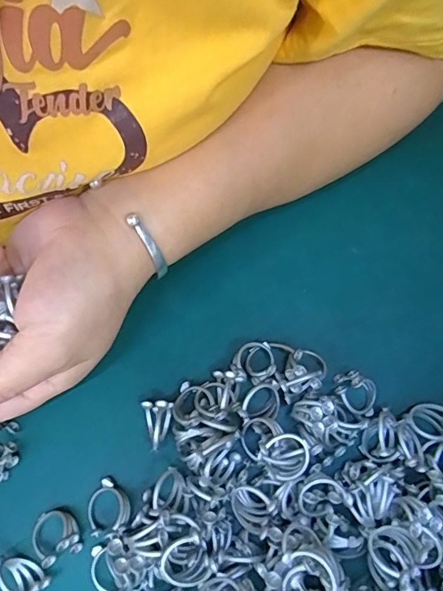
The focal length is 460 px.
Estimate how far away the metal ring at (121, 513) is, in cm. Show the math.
Opposite edges: (107, 476), (107, 535)
Actual size ~ 2.9 cm
Size in the image = 535 - 476 = 59 px
Distance from the camera = focal length * actual size / size in the image = 460 * 2.9 / 59 = 22.6 cm
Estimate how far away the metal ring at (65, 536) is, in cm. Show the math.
Opposite edges: (52, 509), (75, 553)
Actual size ~ 2.4 cm
Size in the image = sqrt((75 - 52)**2 + (553 - 509)**2) = 50 px
Distance from the camera = focal length * actual size / size in the image = 460 * 2.4 / 50 = 22.1 cm
